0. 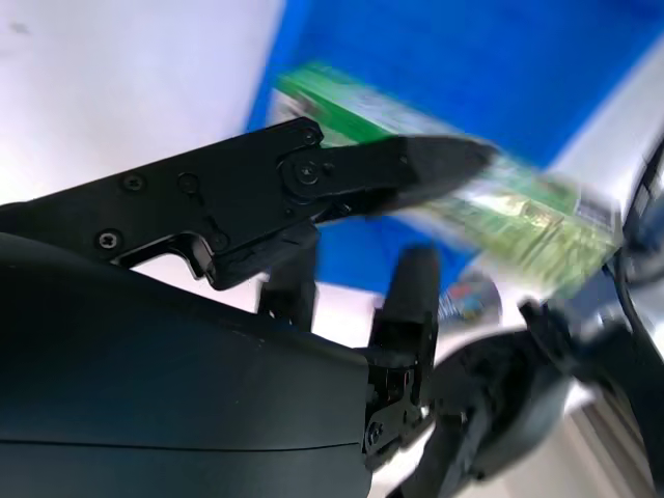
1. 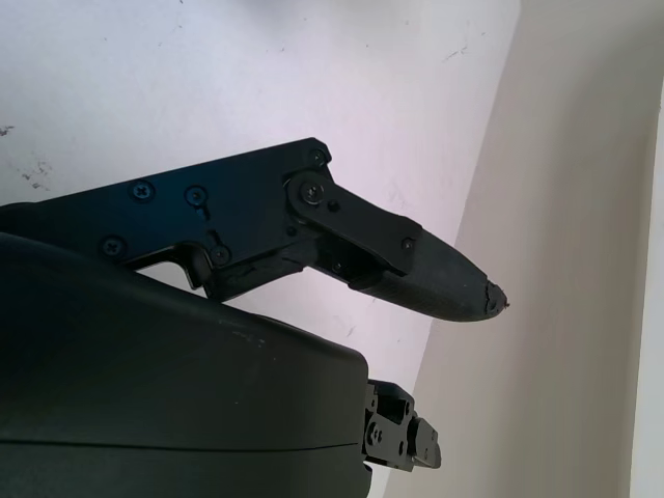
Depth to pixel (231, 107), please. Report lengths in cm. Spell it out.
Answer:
twenty-three centimetres
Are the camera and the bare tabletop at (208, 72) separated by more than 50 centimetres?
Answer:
no
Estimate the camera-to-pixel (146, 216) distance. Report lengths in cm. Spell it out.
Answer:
seven centimetres
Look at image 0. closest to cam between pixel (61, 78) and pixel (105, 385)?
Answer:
pixel (105, 385)
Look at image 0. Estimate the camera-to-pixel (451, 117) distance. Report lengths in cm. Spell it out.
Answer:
twenty-seven centimetres
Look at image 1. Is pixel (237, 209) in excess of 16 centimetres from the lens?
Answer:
no
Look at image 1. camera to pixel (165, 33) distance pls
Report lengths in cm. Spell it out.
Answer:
twenty centimetres
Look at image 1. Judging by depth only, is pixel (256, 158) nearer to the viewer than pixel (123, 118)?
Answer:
yes
